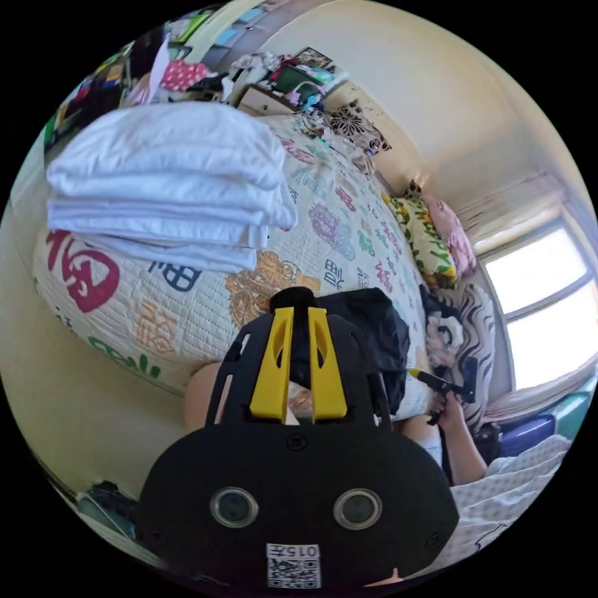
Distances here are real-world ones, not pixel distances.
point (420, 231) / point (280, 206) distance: 1.522 meters
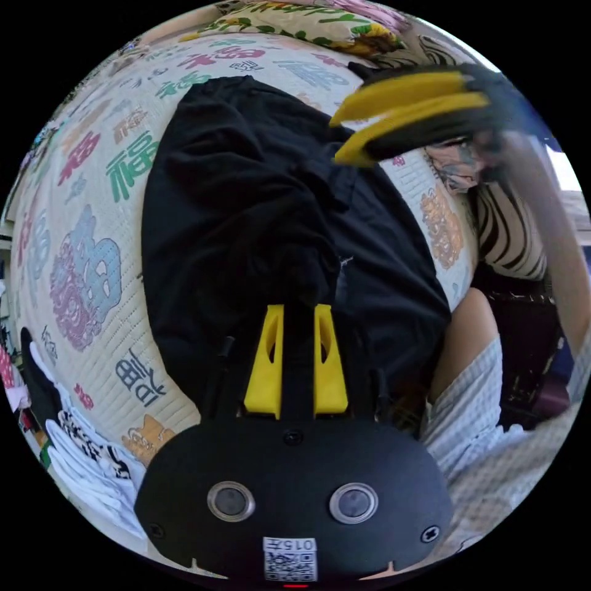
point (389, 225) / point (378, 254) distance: 0.054 meters
